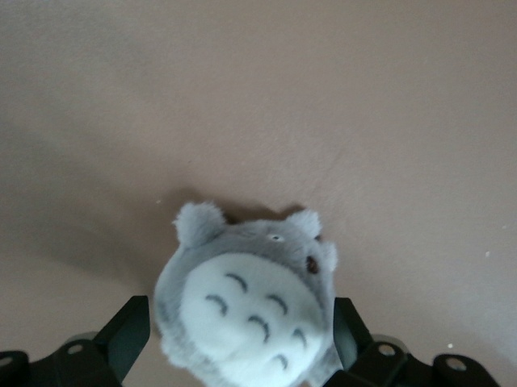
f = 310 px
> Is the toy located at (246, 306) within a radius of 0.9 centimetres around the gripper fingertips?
No.
